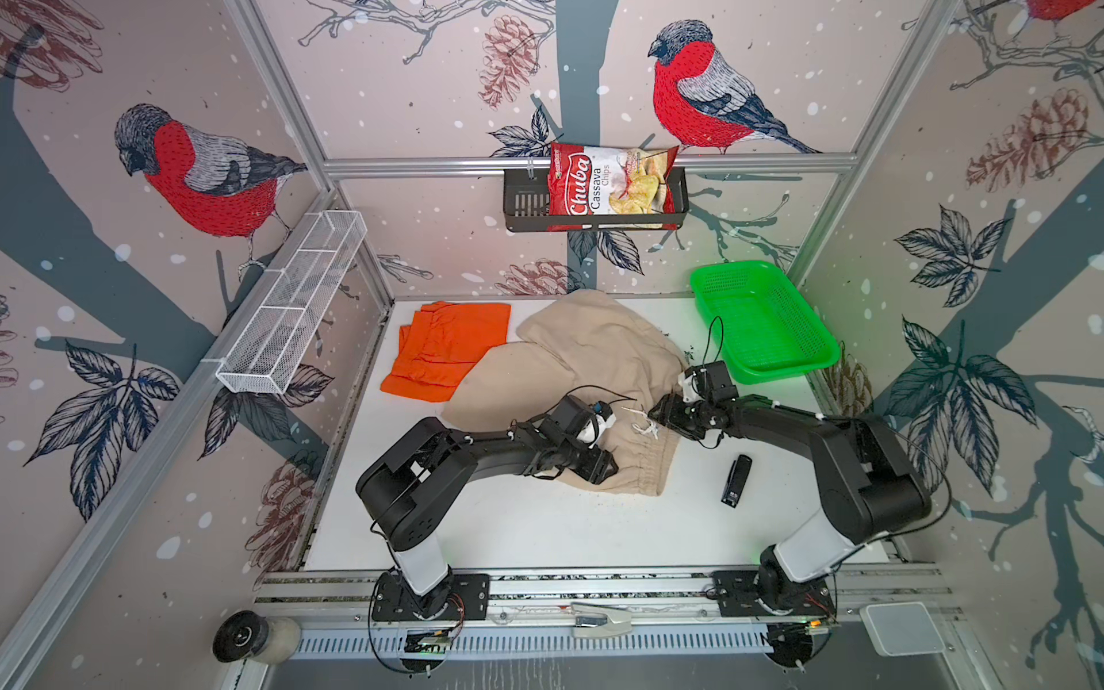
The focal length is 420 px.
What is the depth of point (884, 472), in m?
0.495
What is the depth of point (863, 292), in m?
0.939
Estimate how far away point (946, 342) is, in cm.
73.6
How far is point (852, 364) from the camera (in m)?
0.984
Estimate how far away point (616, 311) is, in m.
1.194
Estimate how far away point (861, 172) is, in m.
0.946
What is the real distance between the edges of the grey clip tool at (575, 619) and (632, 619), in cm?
9.7
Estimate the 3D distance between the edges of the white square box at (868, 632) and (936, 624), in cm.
11.9
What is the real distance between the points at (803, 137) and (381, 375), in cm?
113.6
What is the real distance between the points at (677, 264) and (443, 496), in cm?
94.0
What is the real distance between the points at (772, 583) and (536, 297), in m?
0.889
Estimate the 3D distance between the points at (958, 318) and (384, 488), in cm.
92.6
